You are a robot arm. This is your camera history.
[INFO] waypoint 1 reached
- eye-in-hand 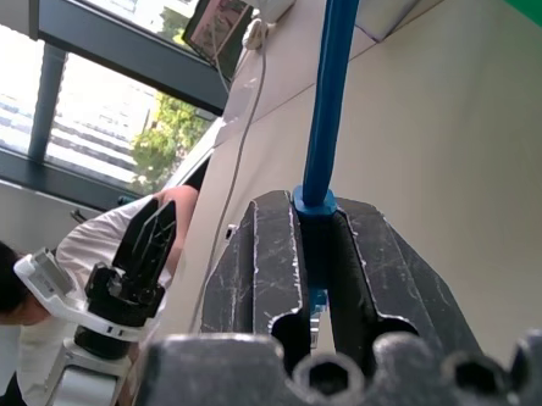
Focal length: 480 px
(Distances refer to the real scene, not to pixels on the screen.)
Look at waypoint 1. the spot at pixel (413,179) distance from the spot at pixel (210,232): 0.312 meters.
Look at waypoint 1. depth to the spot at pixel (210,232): 0.548 meters.
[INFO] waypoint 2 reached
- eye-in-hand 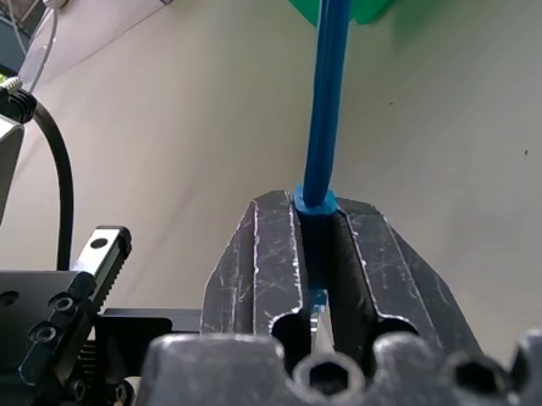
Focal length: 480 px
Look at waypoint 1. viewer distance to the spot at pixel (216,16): 0.990 meters.
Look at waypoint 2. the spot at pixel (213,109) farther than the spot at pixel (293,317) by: 0.194 meters.
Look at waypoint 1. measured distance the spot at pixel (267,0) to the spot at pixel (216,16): 0.375 meters.
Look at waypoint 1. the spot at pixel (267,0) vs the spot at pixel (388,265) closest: The spot at pixel (388,265).
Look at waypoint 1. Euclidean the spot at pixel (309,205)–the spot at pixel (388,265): 0.021 meters.
